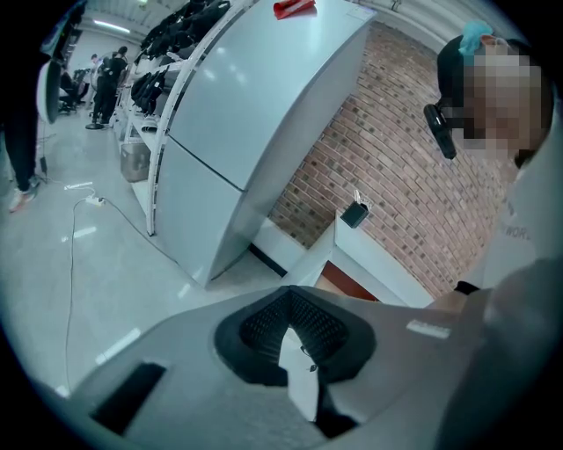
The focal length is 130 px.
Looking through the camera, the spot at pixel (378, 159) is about seventy-two centimetres away.
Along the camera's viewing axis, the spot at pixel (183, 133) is forty centimetres out.
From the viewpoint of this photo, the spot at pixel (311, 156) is eighty-six centimetres away.
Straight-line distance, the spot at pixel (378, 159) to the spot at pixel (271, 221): ninety-two centimetres.
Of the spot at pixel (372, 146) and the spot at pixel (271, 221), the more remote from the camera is the spot at pixel (271, 221).
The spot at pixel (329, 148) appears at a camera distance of eighty-one centimetres.
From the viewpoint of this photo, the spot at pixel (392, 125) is sixty-two centimetres away.
